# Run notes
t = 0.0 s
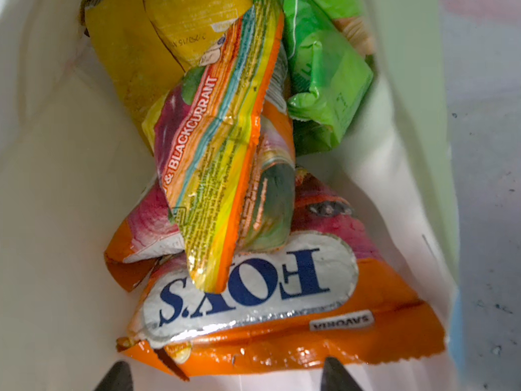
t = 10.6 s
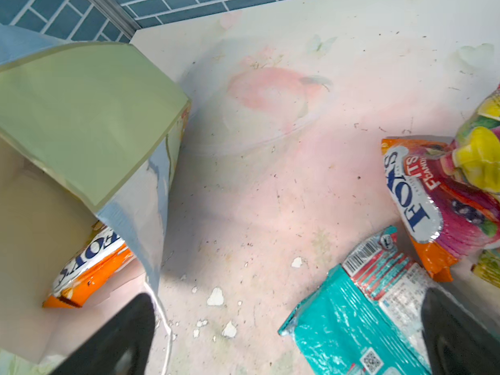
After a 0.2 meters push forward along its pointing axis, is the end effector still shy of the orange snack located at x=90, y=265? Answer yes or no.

no

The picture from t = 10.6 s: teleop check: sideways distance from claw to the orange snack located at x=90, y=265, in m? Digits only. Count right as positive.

-0.171

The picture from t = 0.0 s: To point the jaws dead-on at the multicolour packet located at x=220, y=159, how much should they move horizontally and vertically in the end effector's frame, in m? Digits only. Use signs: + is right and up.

[0.002, 0.039]

